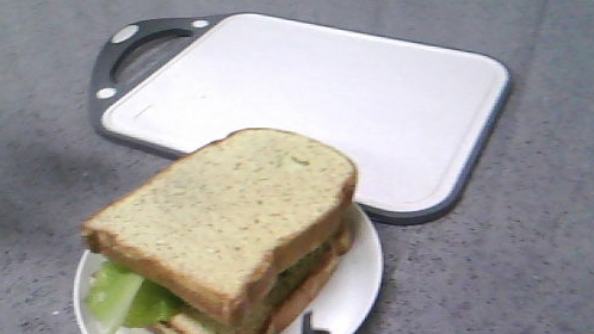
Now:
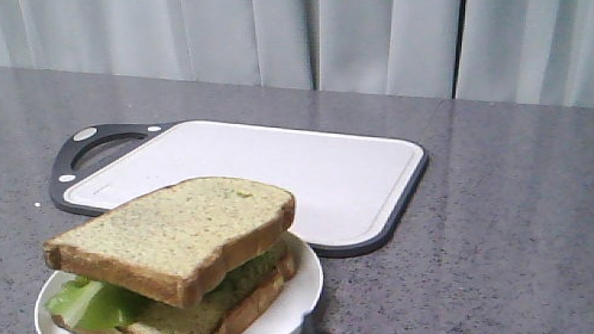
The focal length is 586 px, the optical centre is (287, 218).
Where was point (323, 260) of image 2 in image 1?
[382, 229]
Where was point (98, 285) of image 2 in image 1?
[139, 280]
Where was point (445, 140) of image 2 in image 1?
[534, 54]
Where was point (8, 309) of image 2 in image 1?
[49, 270]
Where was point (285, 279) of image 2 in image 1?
[339, 256]
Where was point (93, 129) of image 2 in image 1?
[134, 27]
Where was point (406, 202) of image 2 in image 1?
[480, 148]
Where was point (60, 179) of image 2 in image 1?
[99, 95]
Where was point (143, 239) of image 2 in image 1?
[187, 229]
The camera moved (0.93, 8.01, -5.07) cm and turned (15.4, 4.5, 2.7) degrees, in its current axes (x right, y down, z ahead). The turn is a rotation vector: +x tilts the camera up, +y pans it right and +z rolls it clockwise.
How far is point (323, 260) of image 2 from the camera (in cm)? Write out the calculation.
Same point in image 1: (382, 229)
Lens distortion: small
Without the rotation = (382, 229) rotated by (-15.4, -4.5, -2.7) degrees = (342, 387)
Parallax in y = 387 - 260 = 127 px
Pixels from centre = 387 - 218 = 169 px
Depth = (focal length * move down - pixels from centre * move ahead) / parallax = (586 * 8.01 - 169 * (-5.07)) / 127 = (4693.86 - (-856.83)) / 127 = 5550.69 / 127 = 43.7 cm
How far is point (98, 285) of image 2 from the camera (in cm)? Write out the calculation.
Same point in image 1: (139, 280)
Lens distortion: small
Without the rotation = (139, 280) rotated by (-15.4, -4.5, -2.7) degrees = (84, 461)
Parallax in y = 461 - 285 = 176 px
Pixels from centre = 461 - 218 = 243 px
Depth = (focal length * move down - pixels from centre * move ahead) / parallax = (586 * 8.01 - 243 * (-5.07)) / 176 = (4693.86 - (-1232.01)) / 176 = 5925.87 / 176 = 33.7 cm
